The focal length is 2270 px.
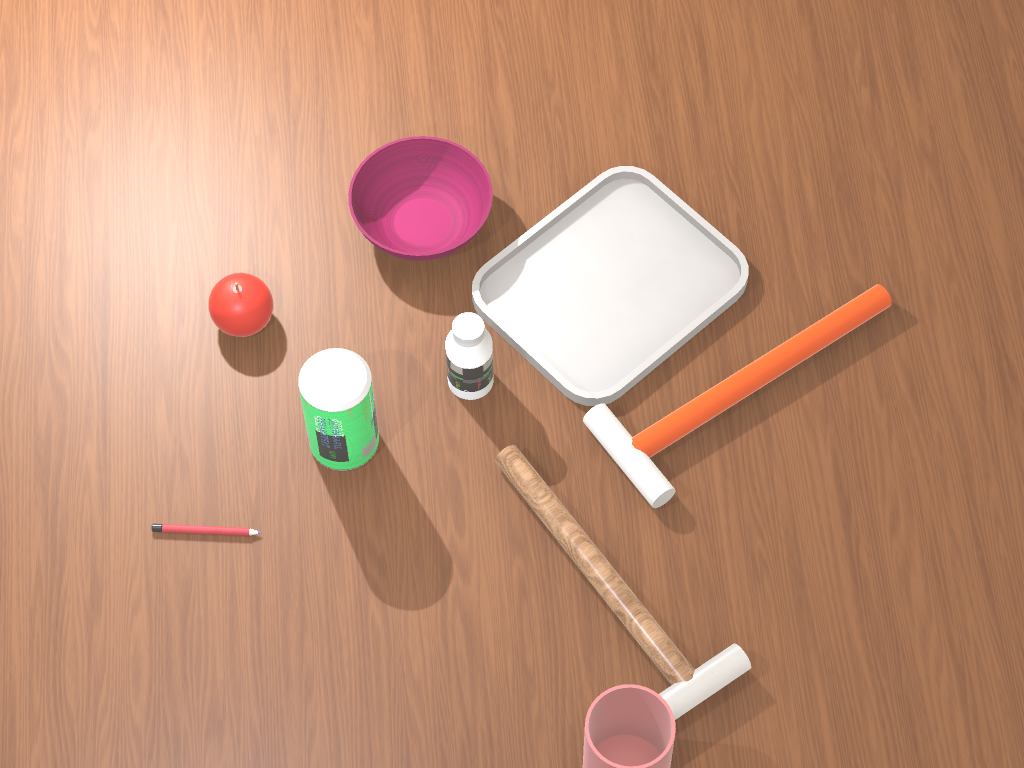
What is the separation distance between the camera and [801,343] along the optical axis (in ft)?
7.109

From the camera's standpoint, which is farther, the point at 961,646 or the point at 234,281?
the point at 234,281

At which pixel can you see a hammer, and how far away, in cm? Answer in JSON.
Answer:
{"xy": [721, 397], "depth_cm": 213.9}

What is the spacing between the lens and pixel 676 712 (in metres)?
1.987

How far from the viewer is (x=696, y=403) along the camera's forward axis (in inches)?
84.07

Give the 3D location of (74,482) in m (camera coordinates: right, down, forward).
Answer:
(-0.410, 0.092, 2.128)

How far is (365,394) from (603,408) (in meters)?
0.239

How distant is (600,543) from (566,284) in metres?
0.281

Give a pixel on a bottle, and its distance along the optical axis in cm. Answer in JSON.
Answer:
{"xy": [469, 357], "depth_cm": 210.4}

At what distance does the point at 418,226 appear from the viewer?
2.262 metres

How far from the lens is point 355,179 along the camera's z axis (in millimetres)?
2235

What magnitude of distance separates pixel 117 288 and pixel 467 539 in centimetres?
44.3

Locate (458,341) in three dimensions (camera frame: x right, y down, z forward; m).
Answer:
(-0.049, -0.039, 2.093)

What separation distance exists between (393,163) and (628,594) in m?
0.520

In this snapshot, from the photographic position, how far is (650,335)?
2.199 m

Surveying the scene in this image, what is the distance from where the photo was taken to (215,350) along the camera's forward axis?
2198 millimetres

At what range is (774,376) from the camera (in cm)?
216.0

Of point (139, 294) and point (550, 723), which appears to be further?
point (139, 294)
